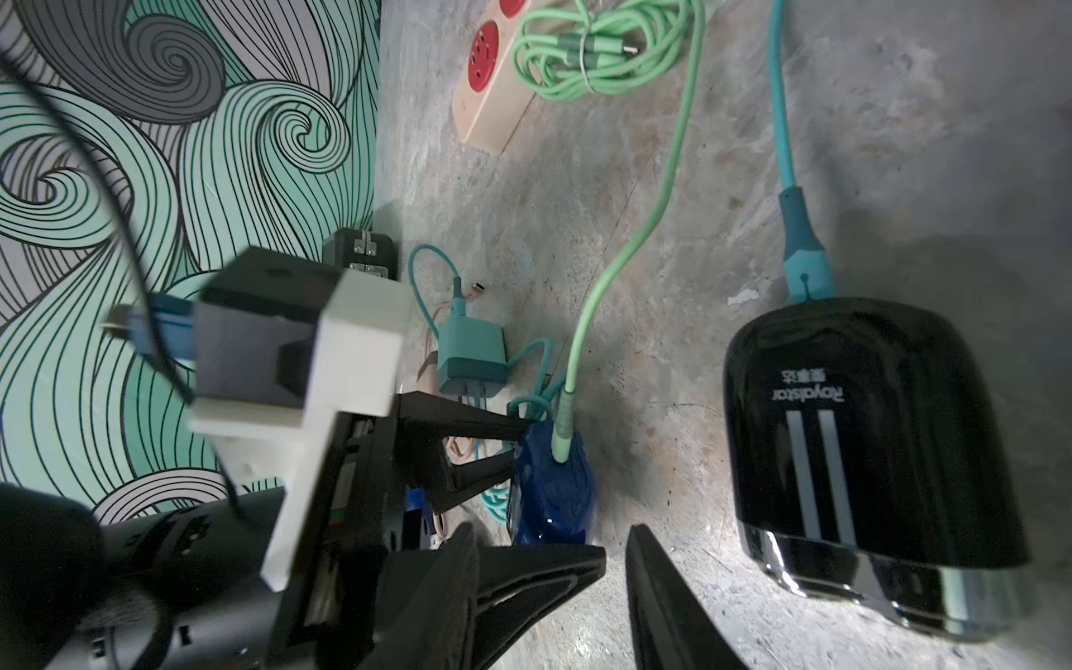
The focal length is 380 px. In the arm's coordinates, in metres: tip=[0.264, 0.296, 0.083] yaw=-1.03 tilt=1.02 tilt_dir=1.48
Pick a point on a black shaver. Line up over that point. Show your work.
Black shaver: pixel (869, 434)
Going straight down, the gripper lands at: (713, 484)
Gap right in the picture ≈ 0.053 m
Gap up in the picture ≈ 0.029 m
Picture right, in the arm's axes = (cos(yaw), sin(yaw)) = (cos(-1.03), sin(-1.03)) = (0.515, -0.857)
Picture up, in the arm's axes = (-sin(yaw), cos(yaw)) = (0.857, 0.515)
Move = gap right · picture right + gap up · picture up = 0.053 · (0.515, -0.857) + 0.029 · (0.857, 0.515) = (0.052, -0.030) m
New position = tip + move = (0.264, 0.296) + (0.052, -0.030) = (0.316, 0.266) m
Distance to move = √(0.052² + (-0.030)²) = 0.060 m
Lined up already (within 0.02 m)? 0.060 ≥ 0.02, so no
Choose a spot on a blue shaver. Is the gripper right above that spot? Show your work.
Blue shaver: pixel (551, 492)
Going straight down, the gripper lands at: (713, 484)
Gap right in the picture ≈ -0.038 m
Gap up in the picture ≈ -0.004 m
Picture right, in the arm's axes = (cos(yaw), sin(yaw)) = (cos(-1.03), sin(-1.03)) = (0.515, -0.857)
Picture up, in the arm's axes = (-sin(yaw), cos(yaw)) = (0.857, 0.515)
Move = gap right · picture right + gap up · picture up = -0.038 · (0.515, -0.857) + (-0.004) · (0.857, 0.515) = (-0.023, 0.031) m
New position = tip + move = (0.264, 0.296) + (-0.023, 0.031) = (0.241, 0.327) m
Distance to move = √((-0.023)² + 0.031²) = 0.039 m
Lined up (within 0.02 m)? 0.039 ≥ 0.02, so no
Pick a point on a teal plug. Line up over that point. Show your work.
Teal plug: pixel (802, 266)
Going straight down, the gripper lands at: (713, 484)
Gap right in the picture ≈ 0.038 m
Gap up in the picture ≈ 0.069 m
Picture right, in the arm's axes = (cos(yaw), sin(yaw)) = (cos(-1.03), sin(-1.03)) = (0.515, -0.857)
Picture up, in the arm's axes = (-sin(yaw), cos(yaw)) = (0.857, 0.515)
Move = gap right · picture right + gap up · picture up = 0.038 · (0.515, -0.857) + 0.069 · (0.857, 0.515) = (0.079, 0.003) m
New position = tip + move = (0.264, 0.296) + (0.079, 0.003) = (0.343, 0.299) m
Distance to move = √(0.079² + 0.003²) = 0.079 m
Lined up already (within 0.02 m)? 0.079 ≥ 0.02, so no
